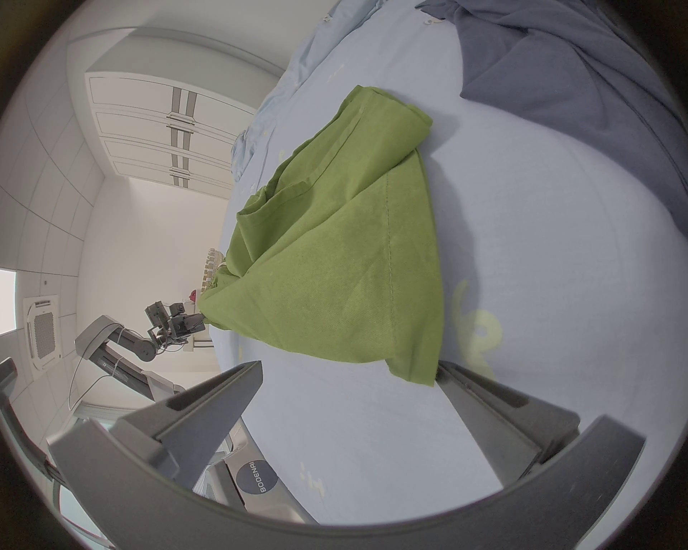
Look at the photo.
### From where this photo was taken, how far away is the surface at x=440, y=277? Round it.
3 in

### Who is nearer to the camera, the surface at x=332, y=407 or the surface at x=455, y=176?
the surface at x=455, y=176

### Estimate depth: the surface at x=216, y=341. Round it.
26 in

